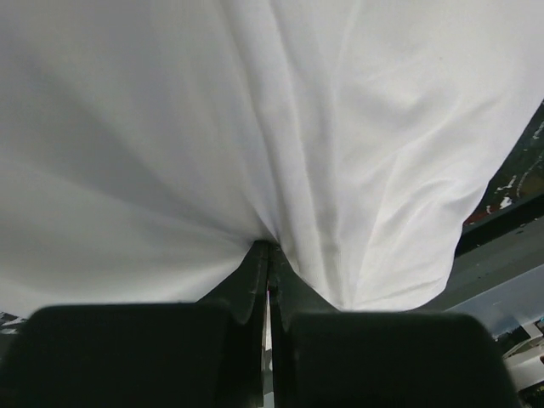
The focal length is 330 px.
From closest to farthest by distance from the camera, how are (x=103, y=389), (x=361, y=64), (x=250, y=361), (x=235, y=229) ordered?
1. (x=103, y=389)
2. (x=250, y=361)
3. (x=361, y=64)
4. (x=235, y=229)

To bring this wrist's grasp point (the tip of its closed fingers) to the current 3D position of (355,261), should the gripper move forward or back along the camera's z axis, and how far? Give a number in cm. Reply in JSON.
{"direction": "forward", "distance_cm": 1.9}

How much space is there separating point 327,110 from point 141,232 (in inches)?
3.22

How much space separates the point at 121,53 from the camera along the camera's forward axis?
0.086 meters

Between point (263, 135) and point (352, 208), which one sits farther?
point (352, 208)

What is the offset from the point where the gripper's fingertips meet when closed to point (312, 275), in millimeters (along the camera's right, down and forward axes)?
(21, 15, 15)

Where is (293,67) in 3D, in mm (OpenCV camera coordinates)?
(6, -42, 100)

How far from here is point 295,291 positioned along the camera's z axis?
89 millimetres

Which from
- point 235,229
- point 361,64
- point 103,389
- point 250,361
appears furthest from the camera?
point 235,229

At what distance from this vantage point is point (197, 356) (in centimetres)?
3.1

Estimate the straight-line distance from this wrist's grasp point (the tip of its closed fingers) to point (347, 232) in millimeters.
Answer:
37

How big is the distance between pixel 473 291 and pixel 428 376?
0.346m

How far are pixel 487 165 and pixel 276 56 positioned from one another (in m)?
0.120

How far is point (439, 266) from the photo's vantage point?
0.638 feet

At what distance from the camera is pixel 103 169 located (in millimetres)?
107

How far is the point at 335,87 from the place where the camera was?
108mm

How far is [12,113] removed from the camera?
9.0cm

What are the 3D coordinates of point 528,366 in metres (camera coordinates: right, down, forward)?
(0.619, 0.388, 0.797)

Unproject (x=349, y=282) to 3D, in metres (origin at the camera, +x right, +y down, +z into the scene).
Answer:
(0.041, 0.041, 0.178)

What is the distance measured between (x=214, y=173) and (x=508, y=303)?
46.4cm

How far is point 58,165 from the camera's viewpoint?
0.103 meters

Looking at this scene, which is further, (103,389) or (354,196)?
(354,196)

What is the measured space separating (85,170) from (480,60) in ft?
0.467

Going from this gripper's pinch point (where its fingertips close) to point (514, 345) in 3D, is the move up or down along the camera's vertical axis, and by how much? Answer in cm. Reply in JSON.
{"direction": "down", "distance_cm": 24.7}

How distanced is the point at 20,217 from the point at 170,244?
1.98 inches

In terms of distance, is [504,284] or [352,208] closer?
[352,208]

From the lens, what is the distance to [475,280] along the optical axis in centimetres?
29.2
